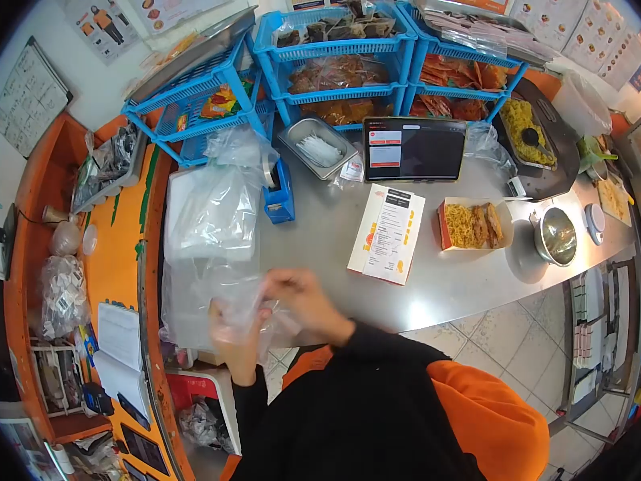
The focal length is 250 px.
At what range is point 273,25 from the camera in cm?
39.4

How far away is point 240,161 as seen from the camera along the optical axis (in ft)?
1.813

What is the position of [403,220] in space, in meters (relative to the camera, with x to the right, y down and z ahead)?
(0.150, -0.036, 0.430)

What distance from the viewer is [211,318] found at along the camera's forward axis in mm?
301

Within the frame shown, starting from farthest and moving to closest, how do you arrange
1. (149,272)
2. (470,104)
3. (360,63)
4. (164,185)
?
(164,185), (149,272), (470,104), (360,63)

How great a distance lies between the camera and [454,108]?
0.590 m

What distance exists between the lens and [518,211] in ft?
1.696

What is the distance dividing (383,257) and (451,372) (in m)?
0.230

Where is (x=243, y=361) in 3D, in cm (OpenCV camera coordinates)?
(-10.6, 16.4, 29.4)

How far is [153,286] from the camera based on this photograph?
2.177 feet

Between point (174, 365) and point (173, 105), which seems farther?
point (174, 365)

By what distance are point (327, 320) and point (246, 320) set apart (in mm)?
102

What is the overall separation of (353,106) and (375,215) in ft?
1.238

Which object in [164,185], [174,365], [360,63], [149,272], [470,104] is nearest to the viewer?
[360,63]

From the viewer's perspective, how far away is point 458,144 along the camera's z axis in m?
0.502

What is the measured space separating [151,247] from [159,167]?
28.6 cm

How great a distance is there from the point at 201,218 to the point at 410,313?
0.558m

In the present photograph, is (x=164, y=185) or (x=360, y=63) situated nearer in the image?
(x=360, y=63)

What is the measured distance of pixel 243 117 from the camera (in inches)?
19.14

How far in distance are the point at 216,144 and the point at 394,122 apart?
454 mm

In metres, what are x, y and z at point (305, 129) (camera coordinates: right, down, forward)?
(-0.042, -0.291, 0.599)

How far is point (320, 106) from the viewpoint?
620 mm
